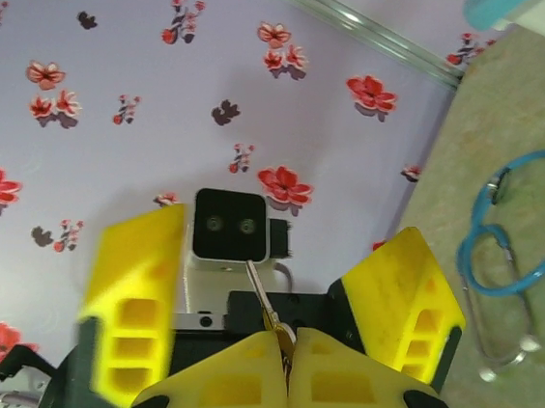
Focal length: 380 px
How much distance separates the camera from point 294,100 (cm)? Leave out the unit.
78.4
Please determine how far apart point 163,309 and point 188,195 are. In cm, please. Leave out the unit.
65.2
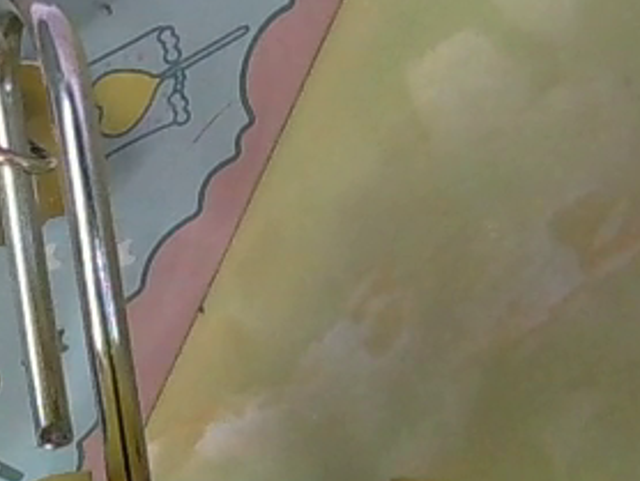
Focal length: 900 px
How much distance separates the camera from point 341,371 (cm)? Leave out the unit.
12.0
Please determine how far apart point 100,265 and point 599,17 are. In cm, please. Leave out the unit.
6.2
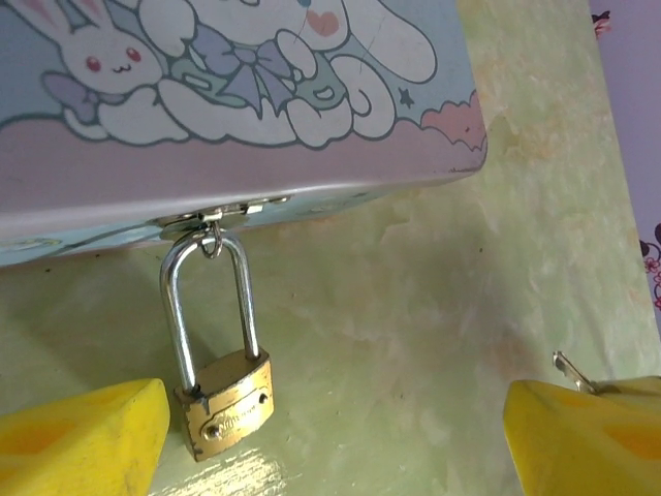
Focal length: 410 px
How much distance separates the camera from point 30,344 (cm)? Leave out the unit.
10.9
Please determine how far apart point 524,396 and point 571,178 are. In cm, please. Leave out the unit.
35.3
